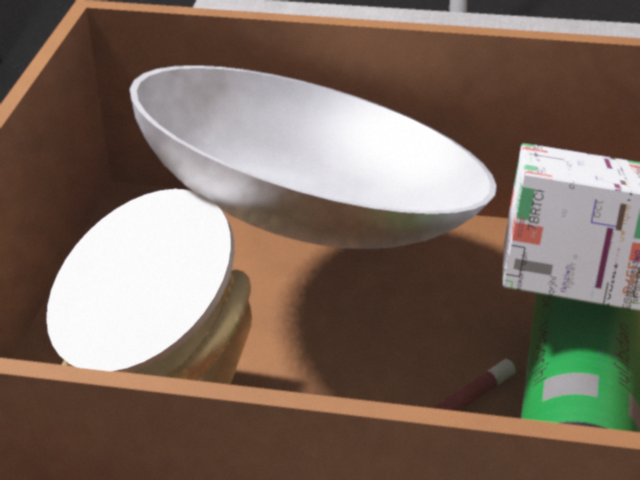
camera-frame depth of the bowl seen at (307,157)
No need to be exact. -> ~72 cm.
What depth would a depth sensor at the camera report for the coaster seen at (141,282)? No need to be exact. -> ~60 cm.
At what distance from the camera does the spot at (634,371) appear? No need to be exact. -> ~62 cm.
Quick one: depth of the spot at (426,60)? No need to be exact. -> ~74 cm.
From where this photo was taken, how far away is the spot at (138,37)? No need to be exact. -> ~77 cm.
